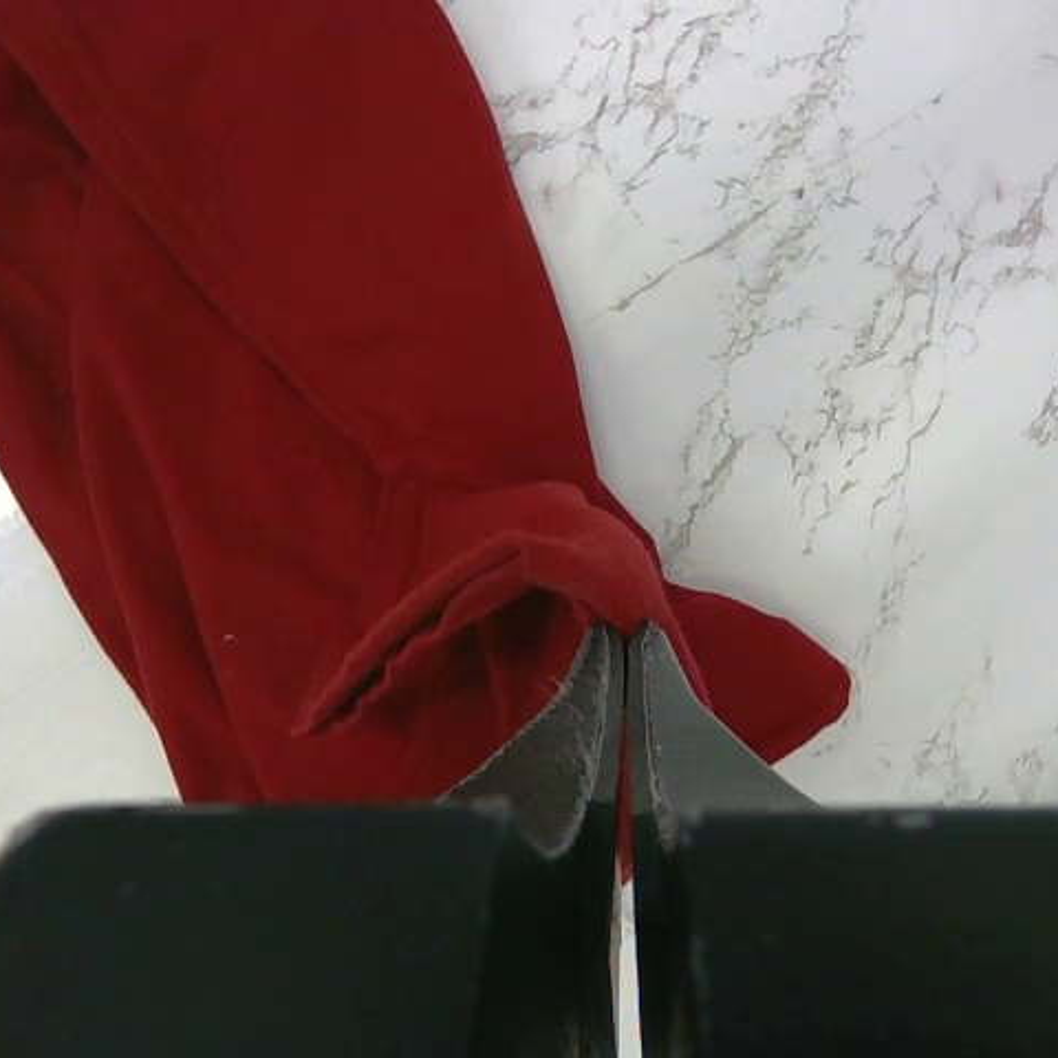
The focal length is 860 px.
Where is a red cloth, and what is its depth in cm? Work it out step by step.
Pixel: (254, 336)
Edge pixels: (58, 563), (541, 267)
Span in the image = √((541 − 58)² + (563 − 267)²) = 566 px
True span ≈ 19.8 cm
Distance from the camera = focal length × true span / span in the image = 860 × 19.8 / 566 = 30.1 cm
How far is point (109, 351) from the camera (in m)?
0.282
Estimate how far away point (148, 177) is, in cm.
28.0
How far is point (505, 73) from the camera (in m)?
0.335
